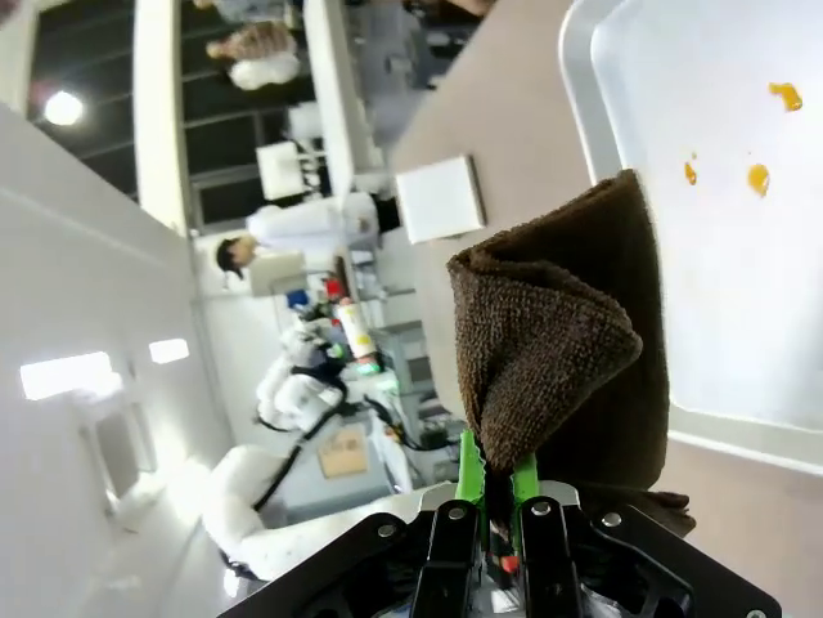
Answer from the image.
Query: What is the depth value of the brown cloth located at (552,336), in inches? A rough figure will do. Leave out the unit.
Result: 4
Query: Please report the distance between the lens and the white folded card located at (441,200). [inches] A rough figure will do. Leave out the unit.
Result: 25
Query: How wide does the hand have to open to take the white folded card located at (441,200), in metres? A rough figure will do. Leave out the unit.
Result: 0.12
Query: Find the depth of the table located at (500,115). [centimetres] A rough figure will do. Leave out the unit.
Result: 52
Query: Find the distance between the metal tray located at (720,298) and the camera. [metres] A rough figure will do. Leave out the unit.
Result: 0.27
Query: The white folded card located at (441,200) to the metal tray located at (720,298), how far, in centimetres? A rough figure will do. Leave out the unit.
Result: 43
